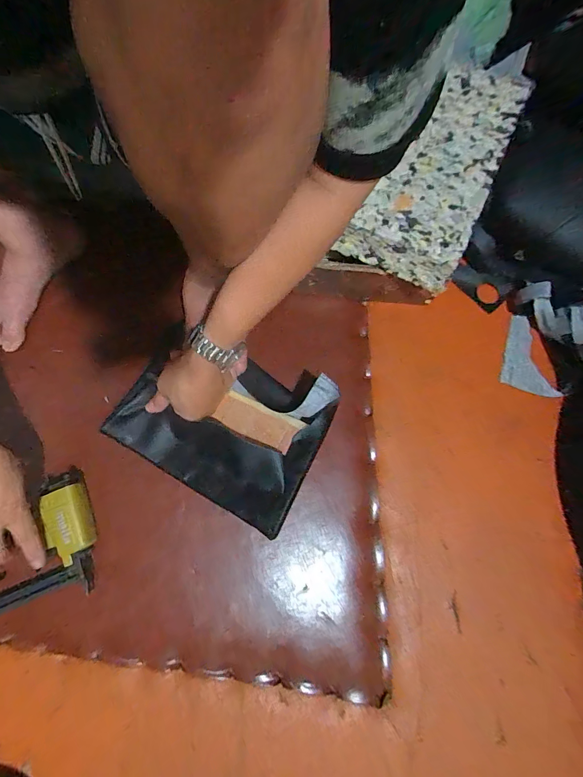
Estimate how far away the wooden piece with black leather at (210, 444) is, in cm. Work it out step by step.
Edge pixels: (148, 363), (311, 467)
Actual size ≈ 26.6 cm
Size in the image = √((311 - 148)² + (467 - 363)²) = 193 px
Focal length ≈ 350 px
Depth = focal length × actual size / size in the image = 350 × 26.6 / 193 = 48.2 cm
